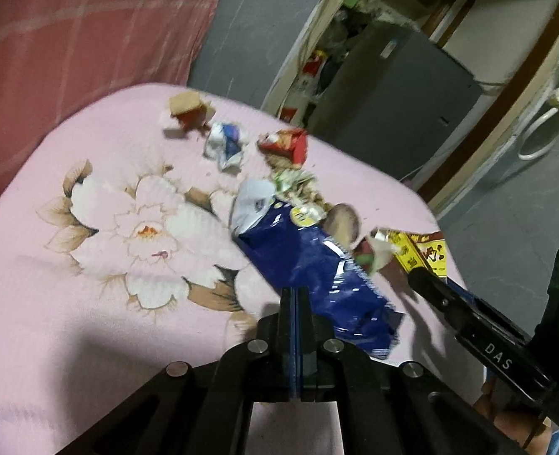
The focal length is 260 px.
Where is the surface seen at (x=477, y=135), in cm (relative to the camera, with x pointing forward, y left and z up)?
(68.8, -72.0, 33.9)

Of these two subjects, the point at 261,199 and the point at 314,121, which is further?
the point at 314,121

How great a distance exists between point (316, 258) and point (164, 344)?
91 millimetres

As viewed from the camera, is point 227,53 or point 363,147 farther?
point 363,147

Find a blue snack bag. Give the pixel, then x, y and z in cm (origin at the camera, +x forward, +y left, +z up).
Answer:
[310, 269], at (13.8, -1.7, -2.3)

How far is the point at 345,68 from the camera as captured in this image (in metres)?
1.163

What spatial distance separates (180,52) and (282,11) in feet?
0.868

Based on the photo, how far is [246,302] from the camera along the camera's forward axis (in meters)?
0.129

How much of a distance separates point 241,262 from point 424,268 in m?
0.131

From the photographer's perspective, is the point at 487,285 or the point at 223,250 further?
the point at 487,285

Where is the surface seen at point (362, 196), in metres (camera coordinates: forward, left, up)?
(0.271, -0.091, 0.034)

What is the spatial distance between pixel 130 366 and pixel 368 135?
3.760 ft

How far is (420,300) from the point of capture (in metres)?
0.193

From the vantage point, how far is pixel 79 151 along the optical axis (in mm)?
138

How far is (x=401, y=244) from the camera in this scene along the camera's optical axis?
177 mm

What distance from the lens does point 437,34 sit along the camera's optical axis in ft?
3.753

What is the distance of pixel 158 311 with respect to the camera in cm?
10.6

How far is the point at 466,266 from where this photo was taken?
29.96 inches
